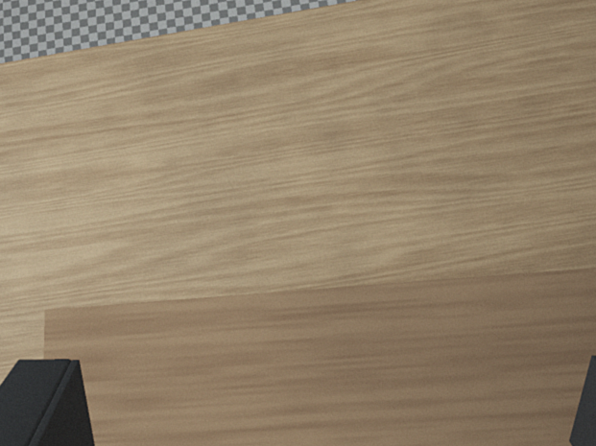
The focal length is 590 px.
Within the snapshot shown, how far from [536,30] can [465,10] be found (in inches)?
1.28

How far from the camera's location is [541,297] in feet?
0.808

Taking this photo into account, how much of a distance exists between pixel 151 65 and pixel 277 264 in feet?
0.378

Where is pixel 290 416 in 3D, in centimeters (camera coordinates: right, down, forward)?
(-0.3, 8.0, 24.3)

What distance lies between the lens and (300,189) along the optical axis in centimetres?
26.6

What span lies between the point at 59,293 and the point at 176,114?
0.320 ft

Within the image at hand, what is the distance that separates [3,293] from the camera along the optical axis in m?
0.265

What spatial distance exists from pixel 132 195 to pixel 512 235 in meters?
0.169

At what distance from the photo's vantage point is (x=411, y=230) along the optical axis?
258 millimetres

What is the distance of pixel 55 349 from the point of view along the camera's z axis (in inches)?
10.08

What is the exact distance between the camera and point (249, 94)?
10.95 inches

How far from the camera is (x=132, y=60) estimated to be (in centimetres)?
28.7

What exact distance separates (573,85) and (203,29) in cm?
17.2

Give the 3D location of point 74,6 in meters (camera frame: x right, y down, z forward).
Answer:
(-0.432, -0.419, 1.143)

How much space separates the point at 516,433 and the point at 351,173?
126mm

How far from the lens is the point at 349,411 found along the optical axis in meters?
0.242

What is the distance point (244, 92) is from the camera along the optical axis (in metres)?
0.278

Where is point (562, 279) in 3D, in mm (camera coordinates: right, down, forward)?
(109, 23, 247)
